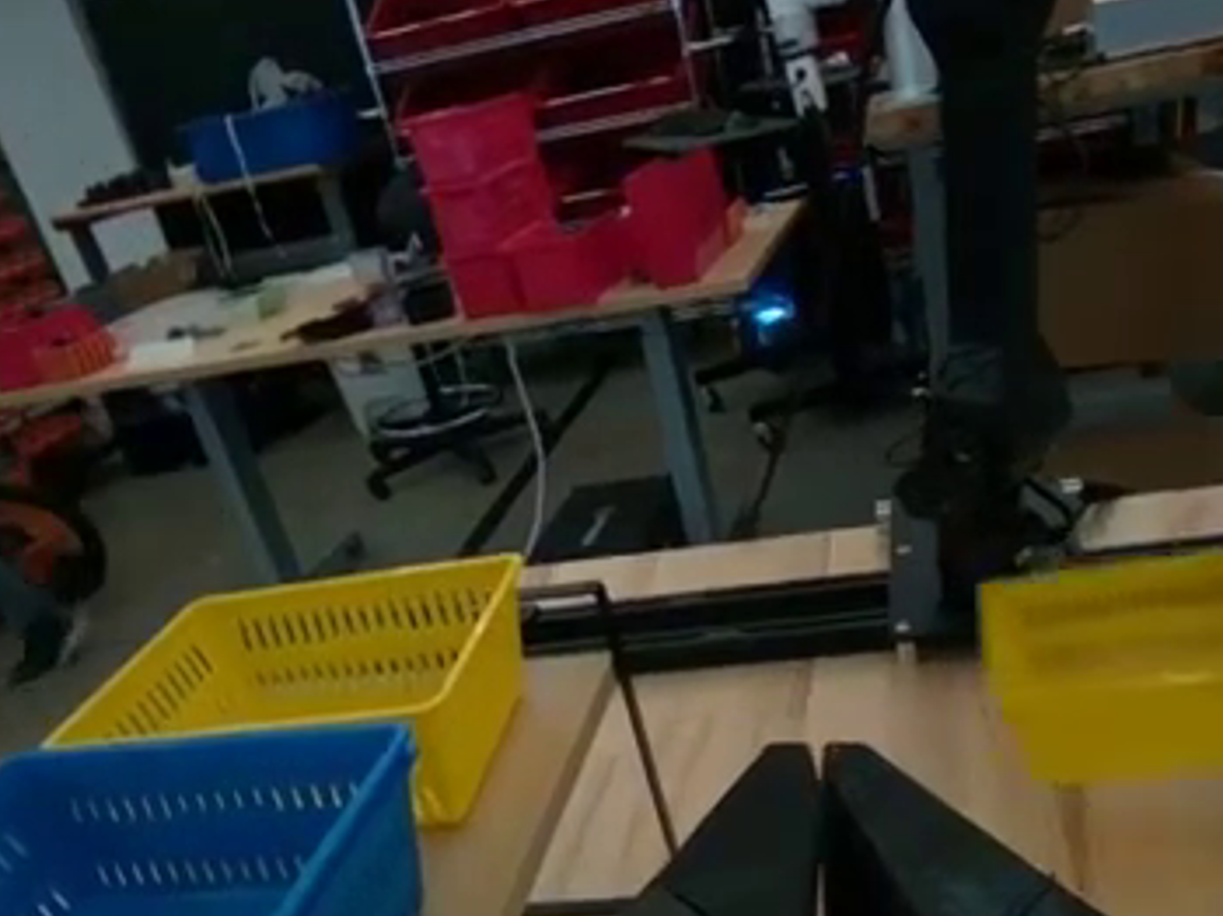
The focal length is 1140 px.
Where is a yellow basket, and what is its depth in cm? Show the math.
Pixel: (1168, 673)
Opposite edges: (1164, 561), (1191, 776)
Apparent size = √((1191 − 1164)² + (776 − 561)²) = 217 px
Real size ≈ 10.6 cm
Depth = focal length × real size / apparent size = 1140 × 10.6 / 217 = 55.7 cm
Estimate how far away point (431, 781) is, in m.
0.391
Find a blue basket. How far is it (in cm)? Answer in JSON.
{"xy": [158, 875], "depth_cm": 36.8}
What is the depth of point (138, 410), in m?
4.044
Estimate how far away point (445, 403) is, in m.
3.897
